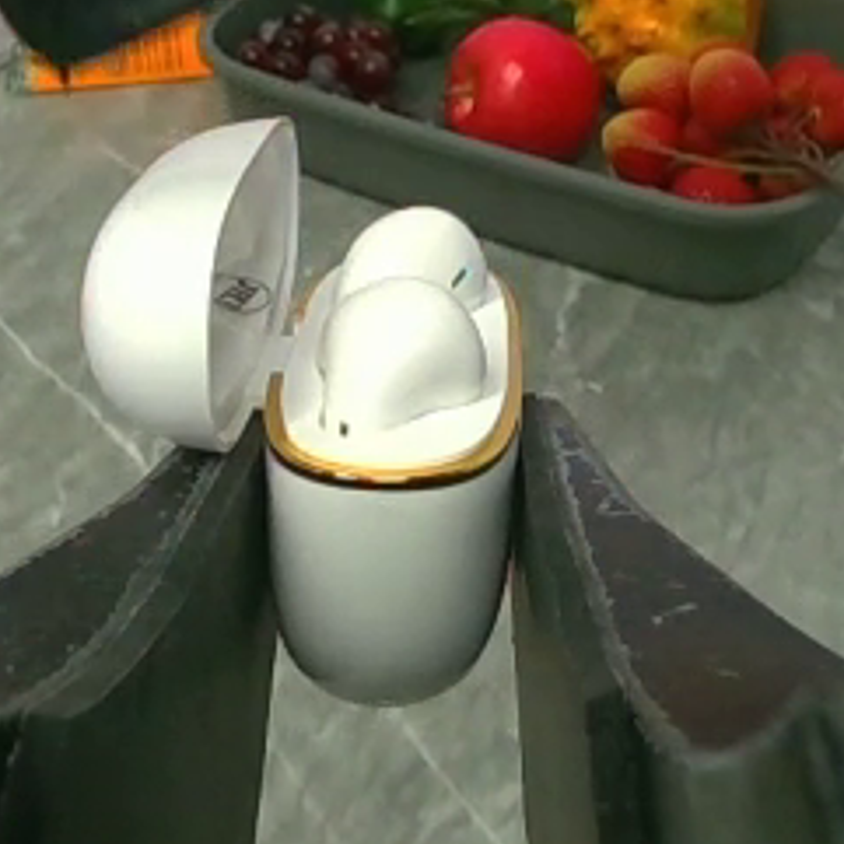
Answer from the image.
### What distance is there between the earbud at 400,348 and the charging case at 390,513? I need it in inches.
0.6 inches

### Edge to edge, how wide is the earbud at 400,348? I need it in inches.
0.6 inches

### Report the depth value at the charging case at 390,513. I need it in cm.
11.5 centimetres

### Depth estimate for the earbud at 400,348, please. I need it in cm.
12.1 centimetres

